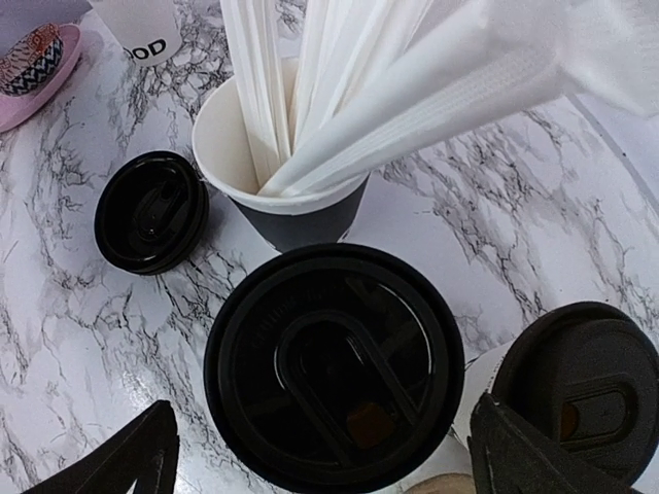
Query: camera to pixel 559,347 distance pls
Round it.
Result: roughly 10 cm
Query: camera to pixel 54,222 distance pls
Round it.
Result: roughly 27 cm
Query: camera to pixel 580,138 distance pls
Round it.
Result: roughly 27 cm
